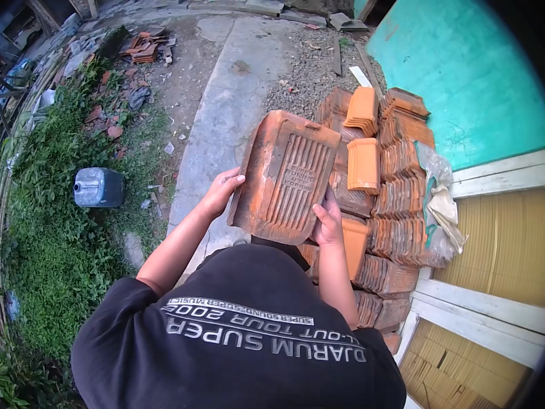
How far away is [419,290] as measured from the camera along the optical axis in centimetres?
90.8

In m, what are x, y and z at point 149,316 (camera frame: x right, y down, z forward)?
(-0.148, 0.135, 0.197)

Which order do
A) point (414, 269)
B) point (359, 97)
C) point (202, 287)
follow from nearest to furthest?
point (202, 287), point (414, 269), point (359, 97)

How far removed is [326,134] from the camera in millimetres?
451

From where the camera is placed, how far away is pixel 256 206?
0.473m

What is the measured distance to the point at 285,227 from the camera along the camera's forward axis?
48.6cm

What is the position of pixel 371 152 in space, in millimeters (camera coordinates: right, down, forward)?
(528, -283, 999)

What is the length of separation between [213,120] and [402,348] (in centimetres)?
209.4

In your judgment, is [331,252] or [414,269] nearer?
[331,252]

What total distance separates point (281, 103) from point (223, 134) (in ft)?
1.795

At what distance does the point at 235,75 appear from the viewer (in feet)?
5.318

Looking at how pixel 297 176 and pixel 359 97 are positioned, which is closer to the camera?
pixel 297 176

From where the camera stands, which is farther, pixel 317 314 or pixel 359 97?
pixel 359 97

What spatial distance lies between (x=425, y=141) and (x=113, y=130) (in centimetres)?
231.6

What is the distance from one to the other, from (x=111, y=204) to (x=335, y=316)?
1522 millimetres

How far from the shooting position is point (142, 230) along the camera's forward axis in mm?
1383

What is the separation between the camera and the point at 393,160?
3.214 feet

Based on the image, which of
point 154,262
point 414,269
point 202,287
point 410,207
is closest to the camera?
point 202,287

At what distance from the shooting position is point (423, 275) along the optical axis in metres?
0.908

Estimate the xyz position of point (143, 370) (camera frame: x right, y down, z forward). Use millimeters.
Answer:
(-119, 157, 122)

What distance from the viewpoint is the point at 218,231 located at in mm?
1484

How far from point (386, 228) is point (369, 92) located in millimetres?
813

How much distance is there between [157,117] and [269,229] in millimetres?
1687
